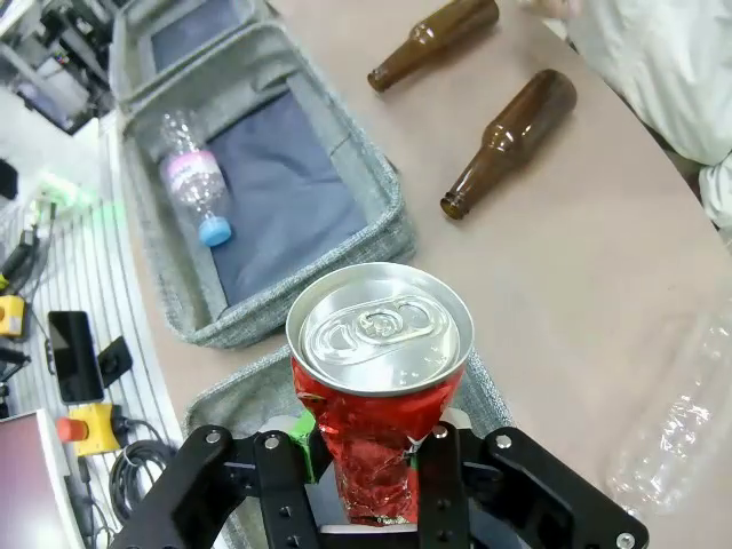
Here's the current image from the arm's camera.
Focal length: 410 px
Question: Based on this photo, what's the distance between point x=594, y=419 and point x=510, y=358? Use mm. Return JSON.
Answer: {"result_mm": 96}

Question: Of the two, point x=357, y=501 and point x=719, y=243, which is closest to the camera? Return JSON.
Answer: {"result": "point x=357, y=501"}

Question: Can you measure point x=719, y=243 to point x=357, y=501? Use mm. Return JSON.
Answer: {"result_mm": 464}

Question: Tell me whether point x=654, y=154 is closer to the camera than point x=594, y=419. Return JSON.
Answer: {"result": false}

